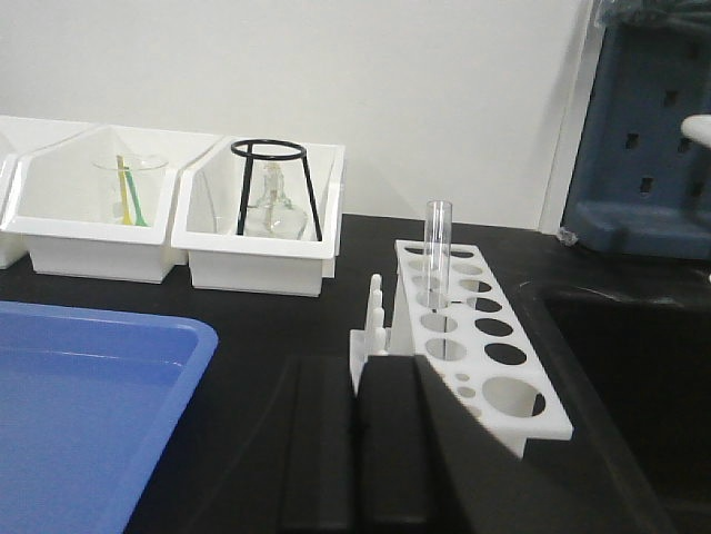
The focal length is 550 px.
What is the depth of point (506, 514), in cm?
6.6
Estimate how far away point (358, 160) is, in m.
0.779
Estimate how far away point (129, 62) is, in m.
0.738
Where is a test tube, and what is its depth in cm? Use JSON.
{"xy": [438, 216], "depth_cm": 36.6}
